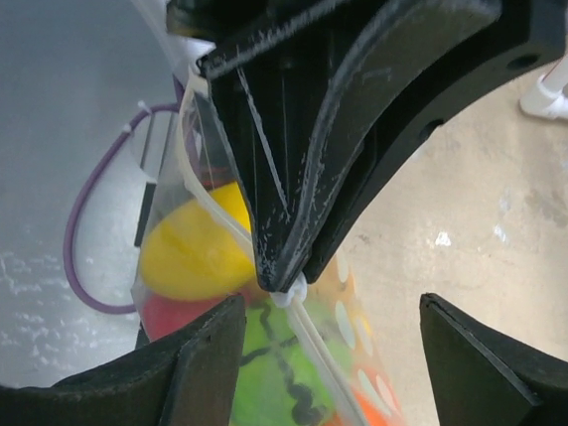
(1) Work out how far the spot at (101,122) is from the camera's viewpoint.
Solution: Roughly 46.6 cm.
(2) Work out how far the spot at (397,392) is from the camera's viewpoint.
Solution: Roughly 39.1 cm.
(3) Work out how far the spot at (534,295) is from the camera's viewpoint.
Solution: Roughly 43.3 cm.
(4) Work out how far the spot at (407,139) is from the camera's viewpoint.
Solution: Roughly 12.6 cm.
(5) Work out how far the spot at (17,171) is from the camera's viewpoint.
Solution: Roughly 44.3 cm.
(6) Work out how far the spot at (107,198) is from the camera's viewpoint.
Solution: Roughly 43.8 cm.
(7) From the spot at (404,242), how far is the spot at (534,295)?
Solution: About 15.3 cm.
